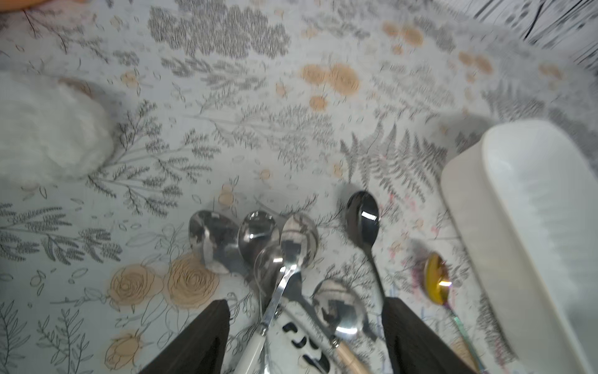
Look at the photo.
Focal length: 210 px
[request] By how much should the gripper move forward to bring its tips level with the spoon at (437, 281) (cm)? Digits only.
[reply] 7.9
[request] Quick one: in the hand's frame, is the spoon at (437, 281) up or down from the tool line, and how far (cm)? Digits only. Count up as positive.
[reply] -7.6
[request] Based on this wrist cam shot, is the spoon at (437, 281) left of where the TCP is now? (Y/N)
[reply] N
